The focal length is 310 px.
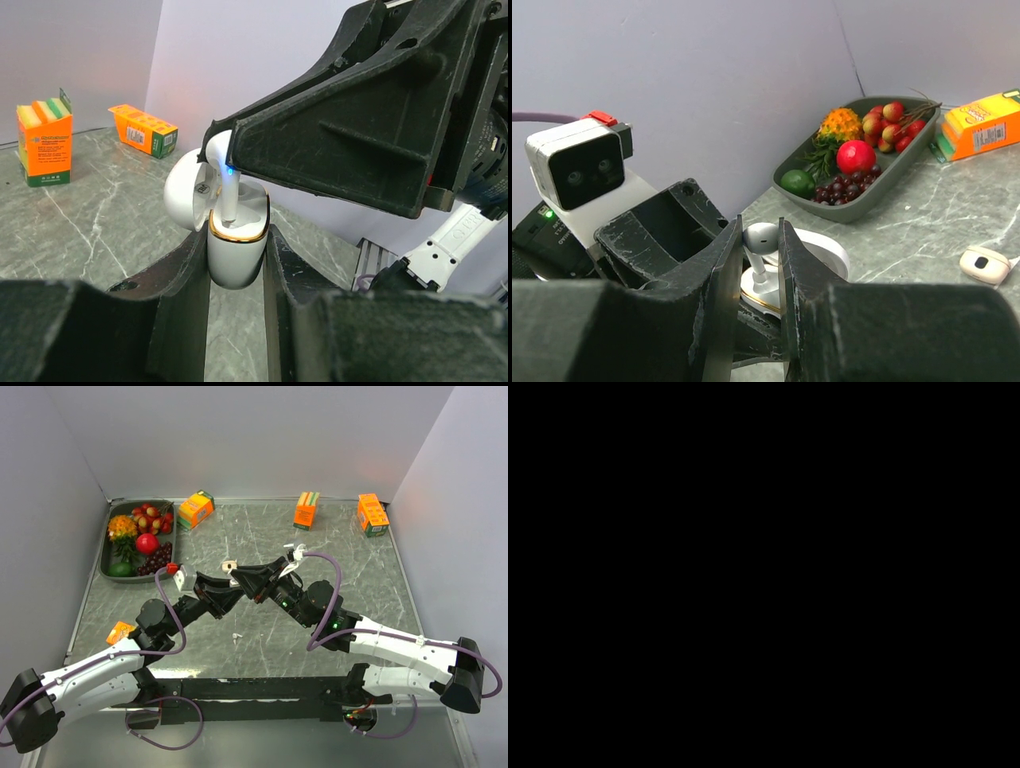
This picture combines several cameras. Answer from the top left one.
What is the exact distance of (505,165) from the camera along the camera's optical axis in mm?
177

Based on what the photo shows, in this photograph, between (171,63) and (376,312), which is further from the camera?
(171,63)

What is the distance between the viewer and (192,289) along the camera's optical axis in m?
0.088

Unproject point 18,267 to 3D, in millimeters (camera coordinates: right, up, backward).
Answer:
(-319, -100, -418)

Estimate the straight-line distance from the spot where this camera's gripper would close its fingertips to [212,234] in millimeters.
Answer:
40

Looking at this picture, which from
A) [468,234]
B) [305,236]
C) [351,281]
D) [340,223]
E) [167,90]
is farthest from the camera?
[167,90]

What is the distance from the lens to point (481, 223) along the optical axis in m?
0.432

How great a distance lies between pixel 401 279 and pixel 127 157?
624mm

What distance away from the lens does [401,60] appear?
11.4cm

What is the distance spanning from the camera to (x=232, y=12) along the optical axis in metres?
0.713

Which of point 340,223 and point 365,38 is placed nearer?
point 365,38

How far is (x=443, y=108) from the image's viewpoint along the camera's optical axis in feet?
0.392

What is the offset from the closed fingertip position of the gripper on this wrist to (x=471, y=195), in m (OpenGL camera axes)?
(0.143, 0.016, -0.044)

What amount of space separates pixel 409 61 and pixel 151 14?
0.823 m

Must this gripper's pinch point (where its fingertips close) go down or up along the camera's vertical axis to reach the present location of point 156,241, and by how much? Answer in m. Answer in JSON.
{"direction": "down", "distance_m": 0.068}

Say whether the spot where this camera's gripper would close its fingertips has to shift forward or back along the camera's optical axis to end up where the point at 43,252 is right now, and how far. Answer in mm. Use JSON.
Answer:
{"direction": "forward", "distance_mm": 300}

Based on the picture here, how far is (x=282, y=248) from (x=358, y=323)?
0.079 metres

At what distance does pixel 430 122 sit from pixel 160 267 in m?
0.113

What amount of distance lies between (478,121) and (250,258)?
0.356 ft

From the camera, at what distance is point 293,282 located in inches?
3.13

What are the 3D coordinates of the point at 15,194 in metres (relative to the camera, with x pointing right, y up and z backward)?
(-0.405, -0.003, -0.524)

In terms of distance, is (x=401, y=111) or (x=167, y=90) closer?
(x=401, y=111)

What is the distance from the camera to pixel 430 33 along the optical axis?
0.372 feet

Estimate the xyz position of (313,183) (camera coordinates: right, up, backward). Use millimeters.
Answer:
(22, 3, -111)

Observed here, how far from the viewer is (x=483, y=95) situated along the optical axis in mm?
125

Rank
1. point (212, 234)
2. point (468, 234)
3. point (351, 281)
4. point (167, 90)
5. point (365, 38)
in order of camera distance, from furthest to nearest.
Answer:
point (167, 90), point (351, 281), point (468, 234), point (365, 38), point (212, 234)

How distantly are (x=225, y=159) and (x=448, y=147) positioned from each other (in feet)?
0.319
